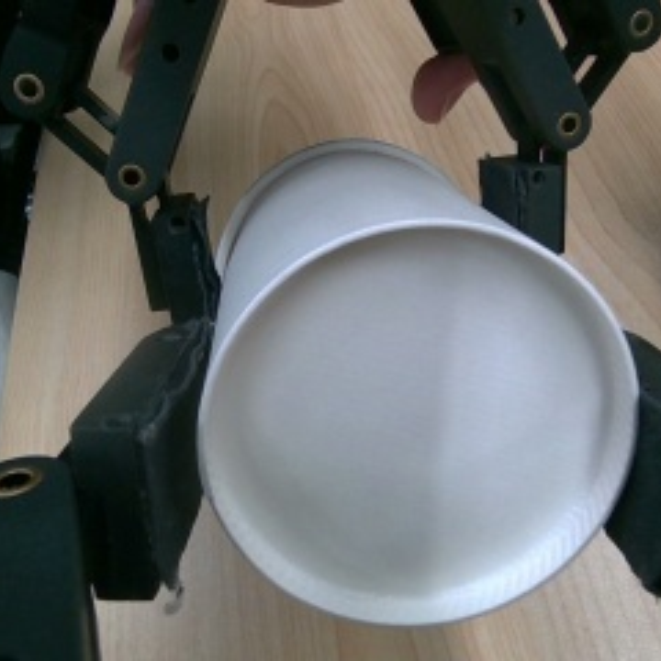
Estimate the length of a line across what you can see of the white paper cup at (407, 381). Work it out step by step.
True size ≈ 5.0 cm
Endpoints: (267, 577), (515, 232)
Size in the image = √((515 − 267)² + (577 − 232)²) = 425 px
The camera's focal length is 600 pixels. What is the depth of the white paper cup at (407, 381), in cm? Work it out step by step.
Distance from the camera = focal length × true size ÷ size in the image = 600 × 5.0 ÷ 425 = 7.1 cm
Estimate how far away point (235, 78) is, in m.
0.322
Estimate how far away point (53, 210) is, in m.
0.288
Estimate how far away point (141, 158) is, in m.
0.112
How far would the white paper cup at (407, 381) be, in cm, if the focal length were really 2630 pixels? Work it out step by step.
Distance from the camera = focal length × true size ÷ size in the image = 2630 × 5.0 ÷ 425 = 30.9 cm
